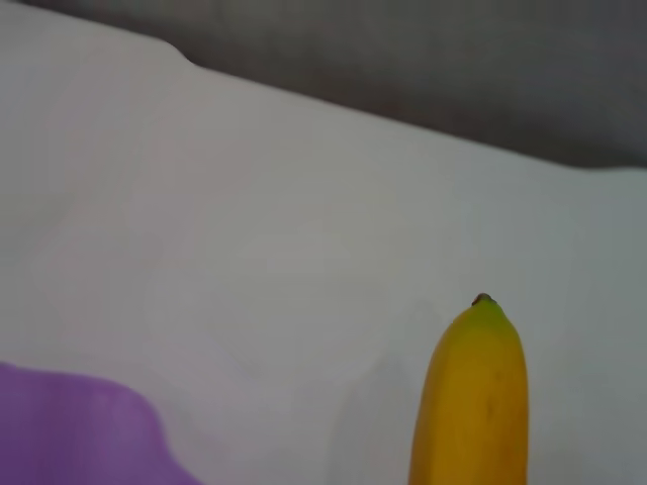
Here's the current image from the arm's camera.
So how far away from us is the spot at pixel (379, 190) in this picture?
Approximately 402 mm
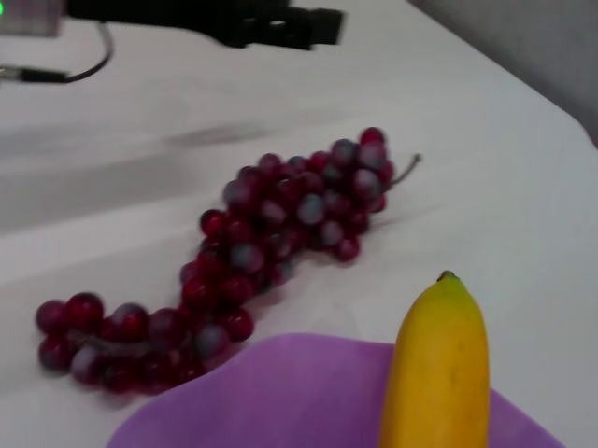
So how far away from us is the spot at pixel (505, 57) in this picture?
Approximately 638 mm
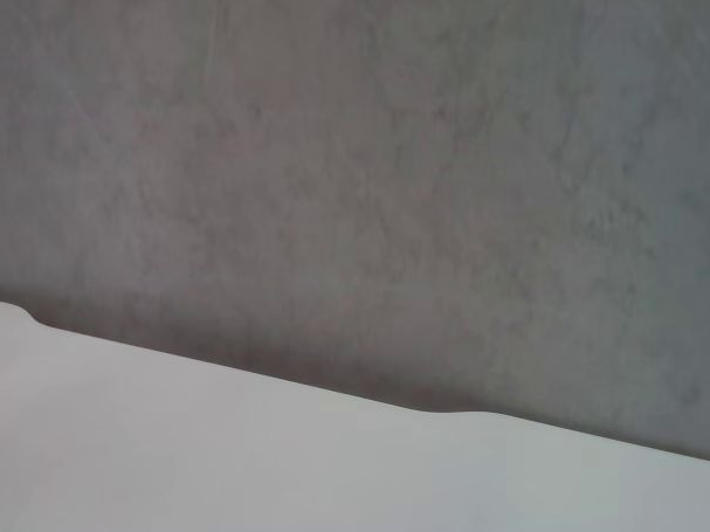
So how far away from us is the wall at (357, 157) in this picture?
Approximately 487 mm
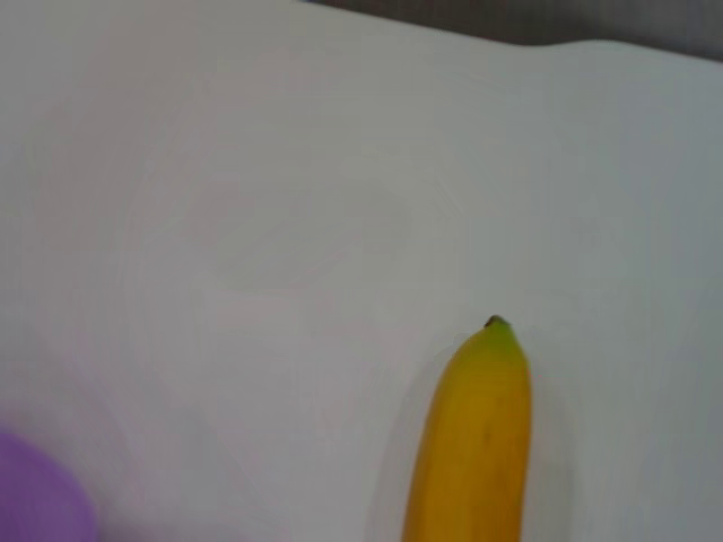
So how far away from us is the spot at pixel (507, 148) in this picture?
Approximately 362 mm
